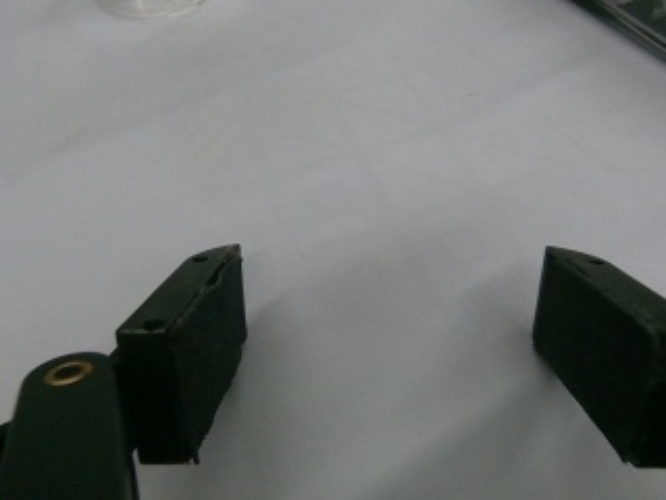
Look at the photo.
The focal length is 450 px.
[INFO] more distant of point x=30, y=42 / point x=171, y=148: point x=30, y=42
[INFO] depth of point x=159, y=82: 0.15 m
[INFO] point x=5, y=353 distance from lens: 0.11 m
